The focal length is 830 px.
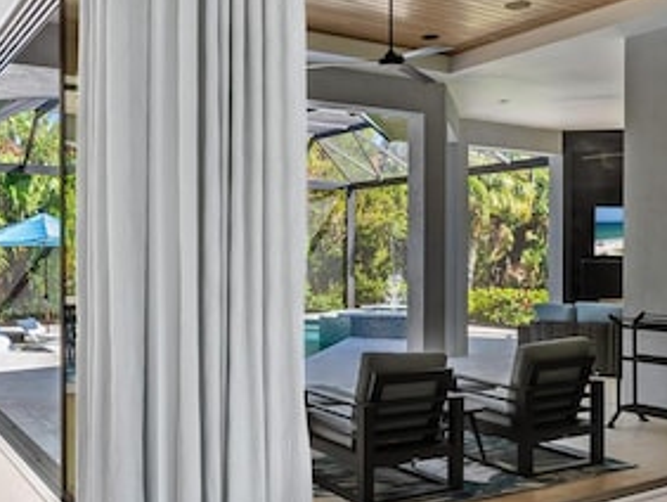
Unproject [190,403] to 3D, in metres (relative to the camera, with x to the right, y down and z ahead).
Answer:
(-0.46, 0.49, 2.66)

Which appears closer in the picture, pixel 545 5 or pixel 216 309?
pixel 216 309

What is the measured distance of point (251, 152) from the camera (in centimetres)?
279

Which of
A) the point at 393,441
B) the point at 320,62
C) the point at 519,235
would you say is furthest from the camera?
the point at 519,235

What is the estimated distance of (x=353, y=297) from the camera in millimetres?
12153

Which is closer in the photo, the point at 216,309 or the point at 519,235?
the point at 216,309

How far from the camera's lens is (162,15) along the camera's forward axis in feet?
8.85

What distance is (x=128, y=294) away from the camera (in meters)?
2.70

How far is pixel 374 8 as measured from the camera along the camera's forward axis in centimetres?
653

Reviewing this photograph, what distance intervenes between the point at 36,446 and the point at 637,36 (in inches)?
214

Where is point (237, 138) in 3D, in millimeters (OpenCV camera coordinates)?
(-320, -377, 2782)

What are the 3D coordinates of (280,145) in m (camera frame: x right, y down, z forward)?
(-0.18, -0.36, 2.84)

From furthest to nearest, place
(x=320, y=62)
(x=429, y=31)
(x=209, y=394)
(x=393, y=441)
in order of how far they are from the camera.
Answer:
(x=429, y=31) → (x=320, y=62) → (x=393, y=441) → (x=209, y=394)

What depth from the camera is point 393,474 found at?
467cm

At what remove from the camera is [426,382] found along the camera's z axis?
4.17m

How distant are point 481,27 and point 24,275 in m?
7.32

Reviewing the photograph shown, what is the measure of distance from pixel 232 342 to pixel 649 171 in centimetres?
491

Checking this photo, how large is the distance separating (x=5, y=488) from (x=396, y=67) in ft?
11.8

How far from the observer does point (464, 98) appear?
9.41m

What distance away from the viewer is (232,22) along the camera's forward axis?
2.79 meters

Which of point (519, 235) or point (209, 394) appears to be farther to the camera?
point (519, 235)

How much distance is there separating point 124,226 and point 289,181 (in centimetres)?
58

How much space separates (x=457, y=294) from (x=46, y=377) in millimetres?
4708
